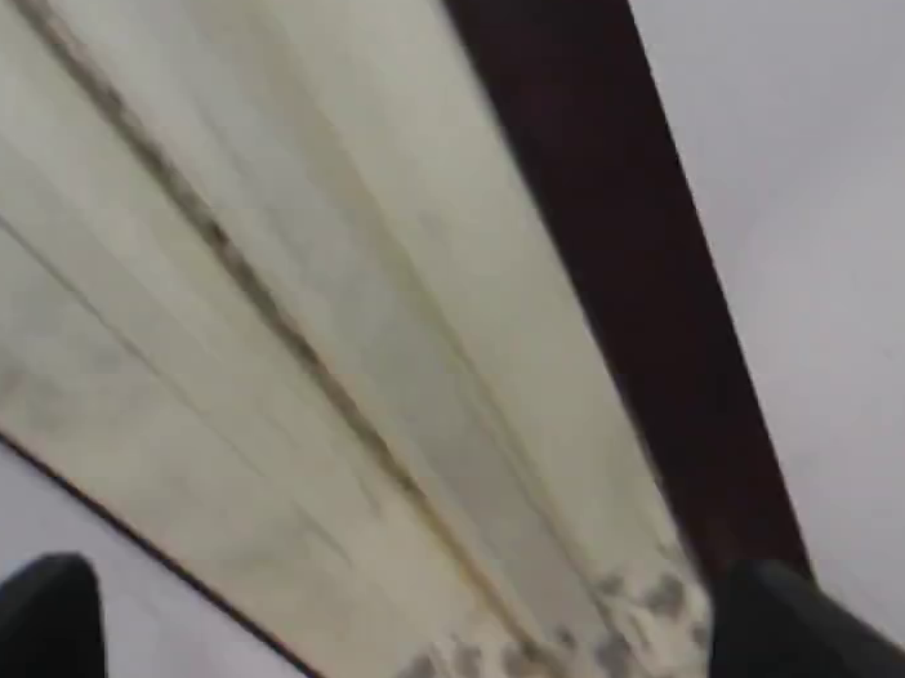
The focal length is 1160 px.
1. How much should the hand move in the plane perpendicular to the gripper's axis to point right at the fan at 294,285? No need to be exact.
Left by 1 in / up by 1 in
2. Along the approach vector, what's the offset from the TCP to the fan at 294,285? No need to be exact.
About 2 in
